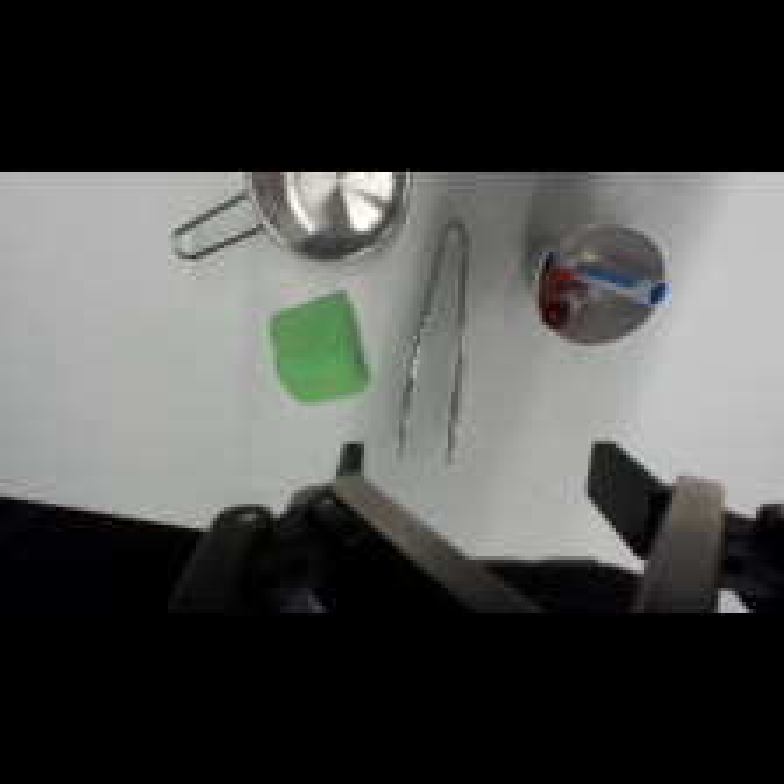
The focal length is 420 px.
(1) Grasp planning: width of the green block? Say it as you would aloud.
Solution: three inches
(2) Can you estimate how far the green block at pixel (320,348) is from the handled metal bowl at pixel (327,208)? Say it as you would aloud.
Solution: five inches
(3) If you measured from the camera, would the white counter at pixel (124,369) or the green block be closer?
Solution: the green block
